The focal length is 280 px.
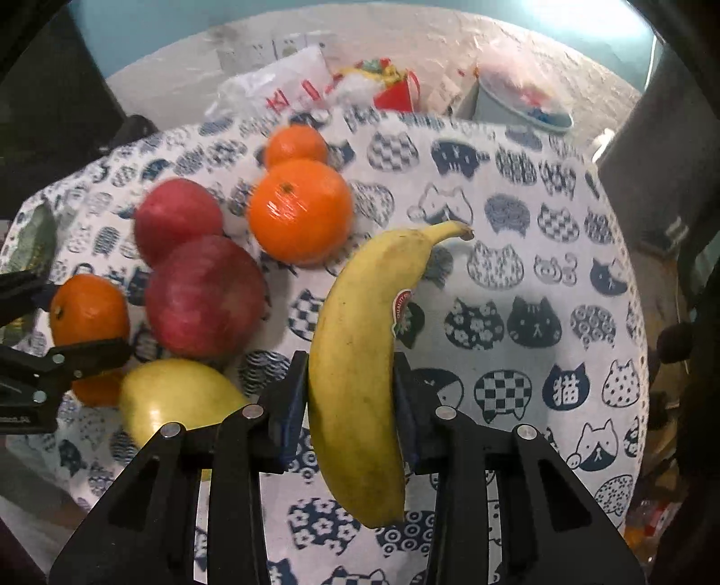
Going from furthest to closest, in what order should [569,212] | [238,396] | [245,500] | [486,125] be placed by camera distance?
[486,125] > [569,212] > [238,396] > [245,500]

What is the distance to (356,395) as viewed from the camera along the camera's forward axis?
0.303 feet

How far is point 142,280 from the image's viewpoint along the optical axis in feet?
0.619

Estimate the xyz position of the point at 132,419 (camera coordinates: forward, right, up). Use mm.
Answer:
(95, -106, -63)

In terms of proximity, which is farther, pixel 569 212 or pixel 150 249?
pixel 569 212

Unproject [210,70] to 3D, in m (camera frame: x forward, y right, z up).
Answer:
(0.540, -0.399, 0.642)

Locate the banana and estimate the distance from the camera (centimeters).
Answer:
(360, 360), 9.6 centimeters

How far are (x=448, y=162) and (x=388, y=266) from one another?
0.422 feet

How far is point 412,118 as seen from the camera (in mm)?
199

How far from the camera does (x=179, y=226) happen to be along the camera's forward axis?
0.146 m

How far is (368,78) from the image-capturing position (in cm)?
43.5

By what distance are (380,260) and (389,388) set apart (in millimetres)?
52

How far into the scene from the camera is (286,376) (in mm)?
96

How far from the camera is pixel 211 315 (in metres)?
0.122

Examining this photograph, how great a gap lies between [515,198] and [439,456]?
0.655ft

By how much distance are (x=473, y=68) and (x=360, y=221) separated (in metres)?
0.573

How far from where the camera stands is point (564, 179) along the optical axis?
175mm

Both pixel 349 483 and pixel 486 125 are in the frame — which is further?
pixel 486 125
